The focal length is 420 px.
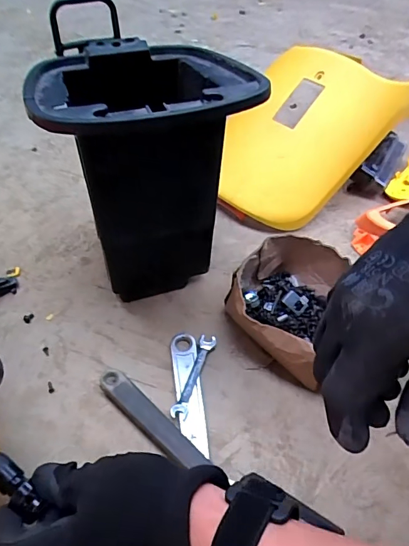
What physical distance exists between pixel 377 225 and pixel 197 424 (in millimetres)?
475

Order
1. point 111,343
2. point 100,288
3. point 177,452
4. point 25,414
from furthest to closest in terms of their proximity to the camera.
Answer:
point 100,288, point 111,343, point 25,414, point 177,452

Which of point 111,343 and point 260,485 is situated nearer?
point 260,485

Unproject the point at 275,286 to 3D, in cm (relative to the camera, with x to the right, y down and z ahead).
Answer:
(11.7, 2.3, 69.9)

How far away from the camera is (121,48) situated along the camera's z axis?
58.4 centimetres

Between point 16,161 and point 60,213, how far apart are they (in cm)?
21.6

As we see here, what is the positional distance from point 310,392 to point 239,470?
0.144 metres

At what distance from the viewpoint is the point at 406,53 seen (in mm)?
1351

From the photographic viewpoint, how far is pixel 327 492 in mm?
511

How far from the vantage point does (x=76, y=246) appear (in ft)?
2.515

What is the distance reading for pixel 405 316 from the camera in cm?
20.3

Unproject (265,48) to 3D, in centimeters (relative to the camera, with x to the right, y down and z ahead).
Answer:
(20.8, -76.7, 142.8)

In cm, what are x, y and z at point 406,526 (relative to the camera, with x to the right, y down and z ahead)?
(23.1, 29.0, 49.1)

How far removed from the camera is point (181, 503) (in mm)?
231

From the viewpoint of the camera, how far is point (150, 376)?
60.2 cm

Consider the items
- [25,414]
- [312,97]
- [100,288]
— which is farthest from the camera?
[312,97]

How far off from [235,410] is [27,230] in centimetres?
50.4

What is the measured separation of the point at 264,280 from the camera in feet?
2.315

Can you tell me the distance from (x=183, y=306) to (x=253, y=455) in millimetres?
249

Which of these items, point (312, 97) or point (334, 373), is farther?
point (312, 97)

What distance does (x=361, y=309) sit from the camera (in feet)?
0.709

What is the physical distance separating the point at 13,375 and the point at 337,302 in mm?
518

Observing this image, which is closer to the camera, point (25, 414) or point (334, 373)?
point (334, 373)
